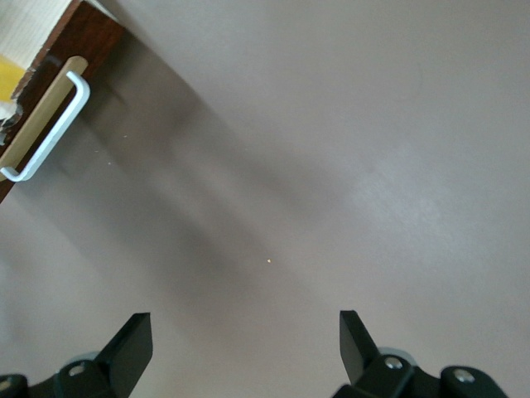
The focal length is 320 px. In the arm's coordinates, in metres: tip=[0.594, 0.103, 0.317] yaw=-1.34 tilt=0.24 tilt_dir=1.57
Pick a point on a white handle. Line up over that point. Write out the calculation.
White handle: at (81, 95)
Where the gripper would land: (308, 227)
Gap right in the picture ≈ -0.260 m
Gap up in the picture ≈ 0.174 m
Picture right, in the arm's axes = (cos(yaw), sin(yaw)) = (cos(-1.34), sin(-1.34)) = (0.229, -0.973)
Picture up, in the arm's axes = (-sin(yaw), cos(yaw)) = (0.973, 0.229)
Move = gap right × picture right + gap up × picture up = -0.260 × (0.229, -0.973) + 0.174 × (0.973, 0.229) = (0.110, 0.293) m
New position = tip + move = (0.594, 0.103) + (0.110, 0.293) = (0.704, 0.396) m
Distance to move = √(0.110² + 0.293²) = 0.313 m
Lined up before moving (within 0.02 m)? 0.313 ≥ 0.02, so no
